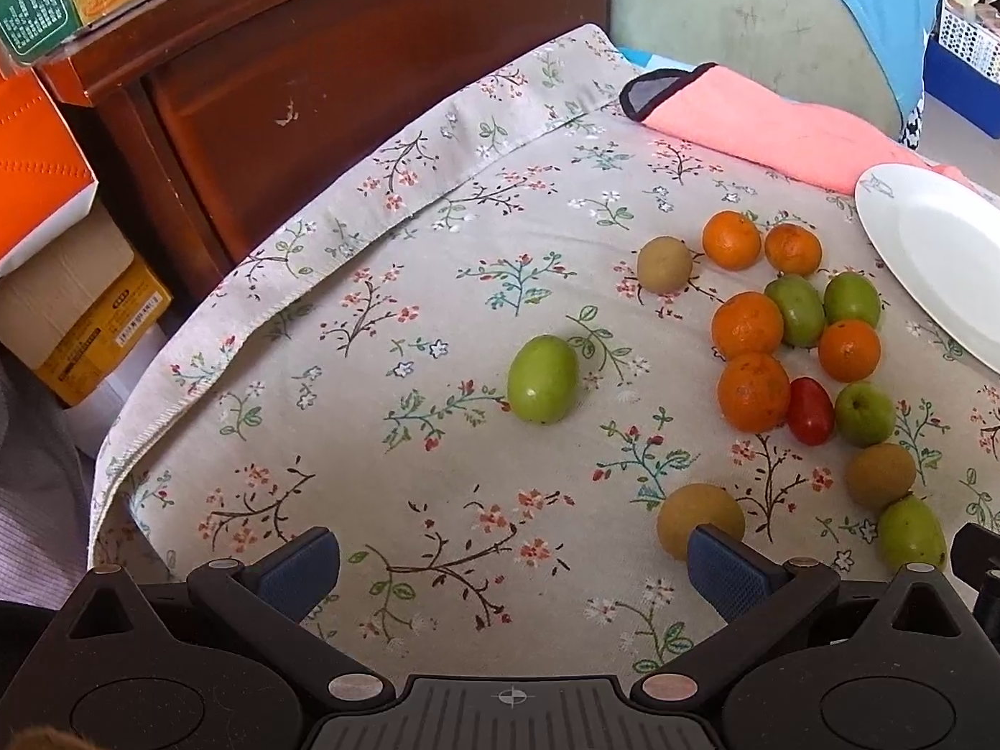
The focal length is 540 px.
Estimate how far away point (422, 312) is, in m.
0.259
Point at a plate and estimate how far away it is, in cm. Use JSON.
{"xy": [966, 263], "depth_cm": 25.5}
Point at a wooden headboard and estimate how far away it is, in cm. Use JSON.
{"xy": [232, 95], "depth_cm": 21.6}
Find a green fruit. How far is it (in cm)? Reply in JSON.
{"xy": [543, 370], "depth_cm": 20.5}
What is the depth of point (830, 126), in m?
0.316
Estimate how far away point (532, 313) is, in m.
0.251
